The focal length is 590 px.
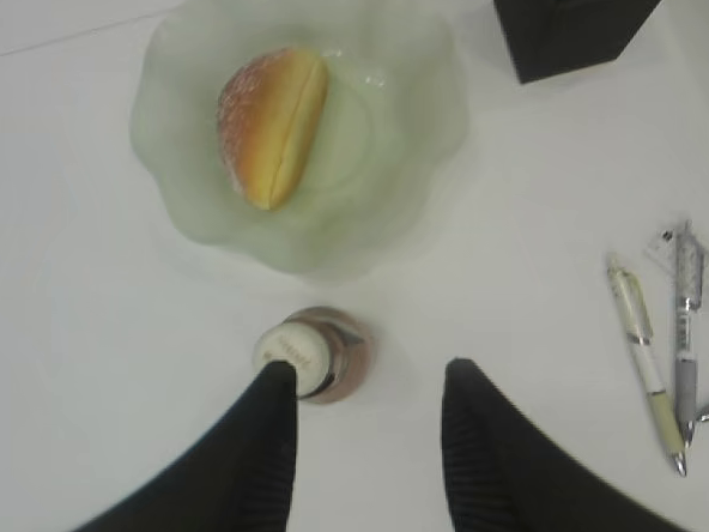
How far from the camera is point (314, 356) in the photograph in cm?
24.8

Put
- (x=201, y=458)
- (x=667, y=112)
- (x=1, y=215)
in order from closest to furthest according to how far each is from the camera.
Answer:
(x=201, y=458) → (x=667, y=112) → (x=1, y=215)

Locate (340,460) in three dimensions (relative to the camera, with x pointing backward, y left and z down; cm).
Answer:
(-40.2, 0.9, 13.1)

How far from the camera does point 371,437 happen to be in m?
0.40

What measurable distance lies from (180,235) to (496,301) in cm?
23.0

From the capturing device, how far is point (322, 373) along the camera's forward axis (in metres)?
0.25

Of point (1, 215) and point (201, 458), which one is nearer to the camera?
point (201, 458)

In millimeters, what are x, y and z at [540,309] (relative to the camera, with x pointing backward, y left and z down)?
(-400, -126, 30)

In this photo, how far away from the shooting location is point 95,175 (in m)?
0.44

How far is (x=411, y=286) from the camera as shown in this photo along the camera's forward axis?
410 mm

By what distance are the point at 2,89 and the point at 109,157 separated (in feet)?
0.34

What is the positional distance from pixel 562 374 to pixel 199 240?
25.6 centimetres

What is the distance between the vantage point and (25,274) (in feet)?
1.44

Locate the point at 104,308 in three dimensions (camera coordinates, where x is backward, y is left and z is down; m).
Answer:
(-0.429, 0.180, 0.030)

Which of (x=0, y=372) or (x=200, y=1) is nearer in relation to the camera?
(x=200, y=1)

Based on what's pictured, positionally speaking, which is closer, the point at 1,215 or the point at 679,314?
the point at 679,314

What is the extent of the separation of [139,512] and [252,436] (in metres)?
0.02

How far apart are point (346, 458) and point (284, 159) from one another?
0.20 metres

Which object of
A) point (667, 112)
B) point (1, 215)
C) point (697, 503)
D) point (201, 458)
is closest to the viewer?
point (201, 458)

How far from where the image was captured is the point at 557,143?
0.41 meters

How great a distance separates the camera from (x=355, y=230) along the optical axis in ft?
1.36

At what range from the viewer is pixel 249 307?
41.9 cm

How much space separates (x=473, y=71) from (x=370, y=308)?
189 millimetres
